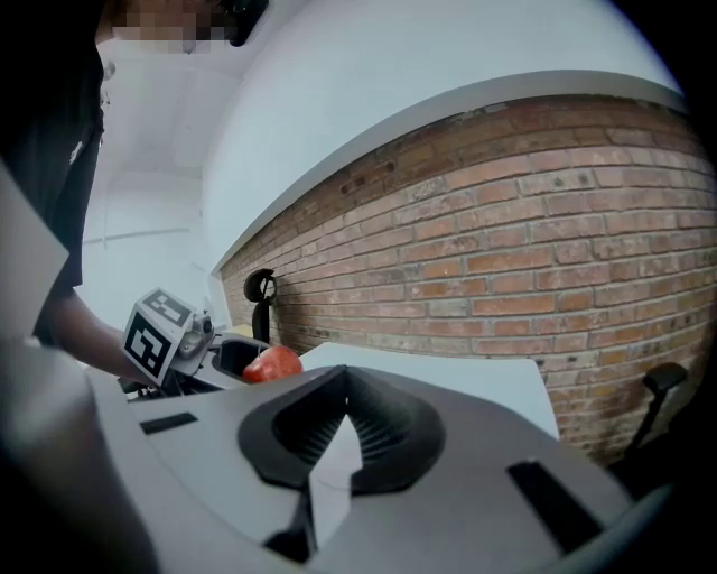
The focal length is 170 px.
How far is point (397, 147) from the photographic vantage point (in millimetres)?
431

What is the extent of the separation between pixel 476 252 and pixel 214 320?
2563mm

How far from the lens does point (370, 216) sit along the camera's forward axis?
536mm

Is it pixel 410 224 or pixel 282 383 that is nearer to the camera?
pixel 282 383

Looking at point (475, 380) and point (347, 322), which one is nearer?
point (475, 380)

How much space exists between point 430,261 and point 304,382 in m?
0.457

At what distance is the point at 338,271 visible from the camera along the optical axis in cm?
65.8

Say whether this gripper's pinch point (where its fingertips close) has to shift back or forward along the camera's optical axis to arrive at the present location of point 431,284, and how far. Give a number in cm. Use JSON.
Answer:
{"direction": "forward", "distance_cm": 35.7}

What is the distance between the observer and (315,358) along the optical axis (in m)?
0.633

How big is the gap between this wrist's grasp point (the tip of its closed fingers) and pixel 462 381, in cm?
40.0

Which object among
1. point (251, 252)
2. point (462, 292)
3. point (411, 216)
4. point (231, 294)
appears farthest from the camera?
point (231, 294)

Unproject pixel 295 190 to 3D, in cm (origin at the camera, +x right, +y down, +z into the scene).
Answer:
(-24.3, -37.3, 58.1)

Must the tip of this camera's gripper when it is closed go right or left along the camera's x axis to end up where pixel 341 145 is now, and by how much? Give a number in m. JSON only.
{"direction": "left", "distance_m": 0.041}

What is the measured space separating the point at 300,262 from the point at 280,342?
24.74 inches

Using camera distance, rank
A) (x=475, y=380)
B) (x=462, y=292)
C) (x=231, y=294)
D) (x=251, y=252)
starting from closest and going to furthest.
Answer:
(x=475, y=380)
(x=462, y=292)
(x=251, y=252)
(x=231, y=294)

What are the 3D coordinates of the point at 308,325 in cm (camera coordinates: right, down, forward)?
(-25.5, 19.8, 84.1)

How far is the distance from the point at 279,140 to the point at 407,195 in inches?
22.84

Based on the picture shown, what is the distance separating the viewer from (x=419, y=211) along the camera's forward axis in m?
0.444

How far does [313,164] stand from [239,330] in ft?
4.862

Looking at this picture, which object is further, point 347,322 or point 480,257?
point 347,322

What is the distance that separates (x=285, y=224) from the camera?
31.96 inches

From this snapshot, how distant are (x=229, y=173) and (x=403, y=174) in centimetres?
125.3

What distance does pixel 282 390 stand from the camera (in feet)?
0.233

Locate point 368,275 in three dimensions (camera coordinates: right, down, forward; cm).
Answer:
(3.3, -4.1, 58.3)

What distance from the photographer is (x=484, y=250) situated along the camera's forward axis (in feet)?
1.206

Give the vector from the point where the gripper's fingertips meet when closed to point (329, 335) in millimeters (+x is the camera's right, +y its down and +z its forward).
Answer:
(-123, 170, 651)

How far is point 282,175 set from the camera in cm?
55.3
